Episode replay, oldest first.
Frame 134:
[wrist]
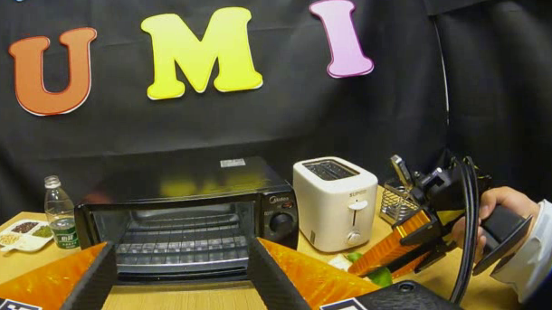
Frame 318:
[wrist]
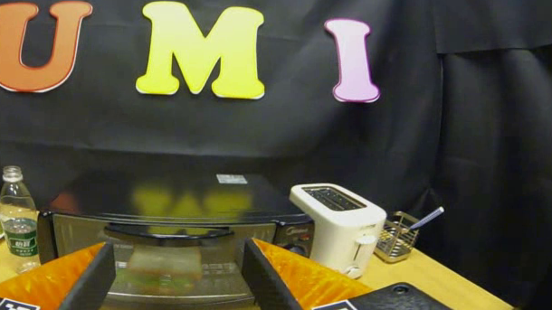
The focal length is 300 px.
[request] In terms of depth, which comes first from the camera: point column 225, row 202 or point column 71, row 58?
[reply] point column 225, row 202
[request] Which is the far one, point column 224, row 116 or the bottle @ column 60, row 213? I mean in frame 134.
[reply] point column 224, row 116
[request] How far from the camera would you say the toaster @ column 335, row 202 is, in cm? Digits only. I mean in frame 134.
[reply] 48.0
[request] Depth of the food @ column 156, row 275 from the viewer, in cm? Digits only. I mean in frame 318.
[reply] 30.4
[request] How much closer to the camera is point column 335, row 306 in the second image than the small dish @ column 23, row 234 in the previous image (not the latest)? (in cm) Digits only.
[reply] 37.0
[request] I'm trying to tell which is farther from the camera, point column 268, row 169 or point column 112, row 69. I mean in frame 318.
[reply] point column 268, row 169
